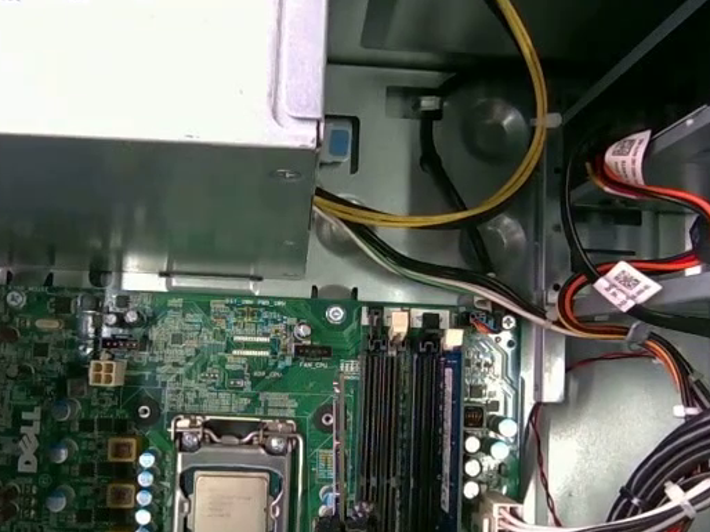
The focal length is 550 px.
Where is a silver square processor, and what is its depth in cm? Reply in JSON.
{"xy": [229, 517], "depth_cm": 21.6}
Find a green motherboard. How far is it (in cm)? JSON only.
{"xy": [152, 442], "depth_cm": 22.2}
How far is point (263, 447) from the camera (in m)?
0.221
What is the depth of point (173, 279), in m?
0.232
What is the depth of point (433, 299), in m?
0.235
